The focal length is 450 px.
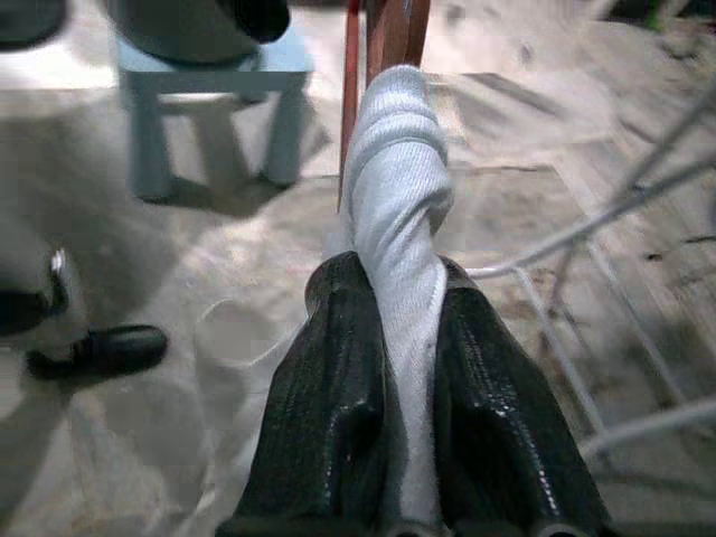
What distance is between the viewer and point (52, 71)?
3.164 feet

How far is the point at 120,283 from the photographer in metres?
0.81

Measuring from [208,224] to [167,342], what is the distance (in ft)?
0.83

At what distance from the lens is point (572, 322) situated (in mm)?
1041

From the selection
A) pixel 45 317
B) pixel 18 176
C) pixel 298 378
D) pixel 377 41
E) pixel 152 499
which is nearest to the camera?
pixel 298 378

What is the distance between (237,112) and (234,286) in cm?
44.3

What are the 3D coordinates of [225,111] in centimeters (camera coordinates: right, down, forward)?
(-30.3, -34.9, 104.2)

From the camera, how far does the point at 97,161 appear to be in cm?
89.8

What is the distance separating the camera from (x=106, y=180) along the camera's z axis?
88.5 centimetres

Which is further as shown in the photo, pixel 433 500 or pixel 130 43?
pixel 130 43

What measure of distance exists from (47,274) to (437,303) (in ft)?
1.51

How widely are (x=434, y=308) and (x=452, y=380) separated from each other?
0.01 meters

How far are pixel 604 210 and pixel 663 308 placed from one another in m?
0.60

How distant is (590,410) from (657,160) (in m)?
0.42

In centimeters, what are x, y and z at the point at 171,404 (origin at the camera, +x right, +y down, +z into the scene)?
(-30.0, 22.9, 73.2)

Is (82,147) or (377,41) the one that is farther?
(82,147)

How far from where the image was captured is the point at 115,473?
2.192ft

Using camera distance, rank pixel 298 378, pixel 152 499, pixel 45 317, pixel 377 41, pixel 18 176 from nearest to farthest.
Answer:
1. pixel 298 378
2. pixel 377 41
3. pixel 45 317
4. pixel 152 499
5. pixel 18 176

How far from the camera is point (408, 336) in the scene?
0.07 m

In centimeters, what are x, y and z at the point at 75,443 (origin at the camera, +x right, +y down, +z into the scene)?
(-41.8, 26.8, 67.2)

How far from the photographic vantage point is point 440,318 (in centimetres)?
7.1

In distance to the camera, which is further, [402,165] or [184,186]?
[184,186]

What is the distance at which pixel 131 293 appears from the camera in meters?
0.80
